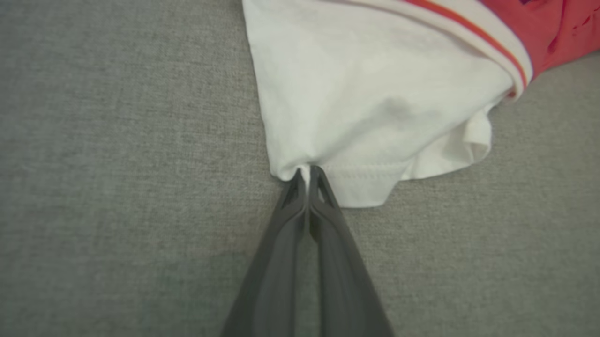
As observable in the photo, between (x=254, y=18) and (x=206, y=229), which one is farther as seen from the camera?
(x=254, y=18)

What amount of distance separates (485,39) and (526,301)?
0.120 m

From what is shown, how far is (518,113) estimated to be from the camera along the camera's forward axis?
0.398 feet

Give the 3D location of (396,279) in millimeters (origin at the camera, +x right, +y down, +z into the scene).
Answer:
(39, 47, 89)

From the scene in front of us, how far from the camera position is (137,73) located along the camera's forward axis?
0.091 m

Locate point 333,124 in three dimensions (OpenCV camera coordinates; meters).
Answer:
(0.014, -0.015, 0.093)

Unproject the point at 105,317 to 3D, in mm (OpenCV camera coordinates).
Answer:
(-62, 50, 70)

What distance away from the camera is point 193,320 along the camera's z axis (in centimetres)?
7.4

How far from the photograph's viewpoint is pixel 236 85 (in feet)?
0.318

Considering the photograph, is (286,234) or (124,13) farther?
(124,13)

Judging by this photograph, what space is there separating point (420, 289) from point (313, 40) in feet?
0.383

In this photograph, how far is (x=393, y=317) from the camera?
0.282ft

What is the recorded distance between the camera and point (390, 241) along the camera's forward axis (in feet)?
0.301

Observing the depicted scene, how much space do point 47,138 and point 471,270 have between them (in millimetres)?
175

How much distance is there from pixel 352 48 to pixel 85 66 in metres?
0.113

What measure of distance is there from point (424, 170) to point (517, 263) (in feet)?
0.202

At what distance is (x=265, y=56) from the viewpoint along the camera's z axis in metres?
0.101

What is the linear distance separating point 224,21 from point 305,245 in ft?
0.348

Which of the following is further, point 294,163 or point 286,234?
point 294,163

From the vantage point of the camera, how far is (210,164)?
0.086m

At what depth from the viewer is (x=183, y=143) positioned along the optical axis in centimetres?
8.7
